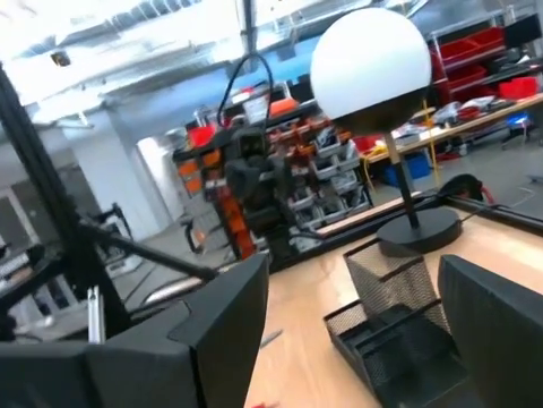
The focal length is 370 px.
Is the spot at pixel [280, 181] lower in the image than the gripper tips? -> No
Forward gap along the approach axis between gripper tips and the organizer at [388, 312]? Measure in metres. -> 0.216 meters
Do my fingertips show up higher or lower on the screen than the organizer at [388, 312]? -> Higher
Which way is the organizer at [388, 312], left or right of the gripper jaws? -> Right
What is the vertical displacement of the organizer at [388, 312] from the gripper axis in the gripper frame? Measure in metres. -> 0.177 meters down
